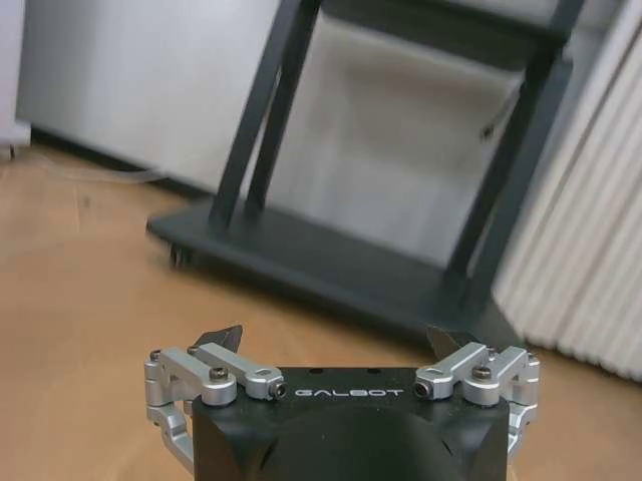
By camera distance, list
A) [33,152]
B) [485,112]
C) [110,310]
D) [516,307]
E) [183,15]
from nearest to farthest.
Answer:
[110,310] < [516,307] < [485,112] < [183,15] < [33,152]

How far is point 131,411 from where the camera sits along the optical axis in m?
0.405

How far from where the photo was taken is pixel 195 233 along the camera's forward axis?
2.282ft

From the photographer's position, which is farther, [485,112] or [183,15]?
[183,15]

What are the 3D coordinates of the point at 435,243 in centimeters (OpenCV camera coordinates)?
(32.1, -0.6, 105.4)

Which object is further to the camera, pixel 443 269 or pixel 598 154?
pixel 443 269

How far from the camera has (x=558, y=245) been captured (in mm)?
844

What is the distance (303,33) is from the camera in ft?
2.877

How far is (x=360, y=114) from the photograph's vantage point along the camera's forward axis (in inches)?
40.28

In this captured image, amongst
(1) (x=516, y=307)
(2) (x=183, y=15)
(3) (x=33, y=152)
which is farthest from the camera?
(3) (x=33, y=152)

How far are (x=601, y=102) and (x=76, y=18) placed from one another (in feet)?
4.510

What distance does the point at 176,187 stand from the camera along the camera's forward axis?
1.176 metres

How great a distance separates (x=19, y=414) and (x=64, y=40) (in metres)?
1.205

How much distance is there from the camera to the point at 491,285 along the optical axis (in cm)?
74.1

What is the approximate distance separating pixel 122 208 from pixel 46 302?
47.1 cm

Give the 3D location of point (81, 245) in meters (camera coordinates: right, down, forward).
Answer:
(-0.430, -0.001, 0.716)

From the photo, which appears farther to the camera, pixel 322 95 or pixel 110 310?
pixel 322 95

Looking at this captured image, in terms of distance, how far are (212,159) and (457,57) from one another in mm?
697

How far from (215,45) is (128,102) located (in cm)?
32.0

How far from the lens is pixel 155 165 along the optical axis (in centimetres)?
118.4

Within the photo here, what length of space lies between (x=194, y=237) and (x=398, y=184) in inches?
22.82

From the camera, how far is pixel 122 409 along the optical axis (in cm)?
40.4

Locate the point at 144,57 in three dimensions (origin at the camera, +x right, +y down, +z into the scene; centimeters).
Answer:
(-49.1, -54.0, 111.7)
